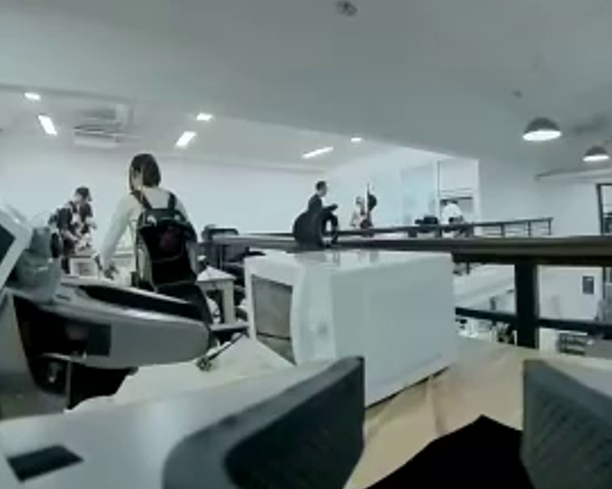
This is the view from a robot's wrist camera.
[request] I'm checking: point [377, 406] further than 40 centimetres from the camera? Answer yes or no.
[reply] Yes
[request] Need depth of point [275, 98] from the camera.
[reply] 326 centimetres
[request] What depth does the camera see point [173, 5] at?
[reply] 275 centimetres
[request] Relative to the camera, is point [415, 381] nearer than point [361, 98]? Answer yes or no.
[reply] Yes
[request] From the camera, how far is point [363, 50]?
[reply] 336 centimetres
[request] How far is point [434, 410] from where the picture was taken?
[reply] 54 centimetres
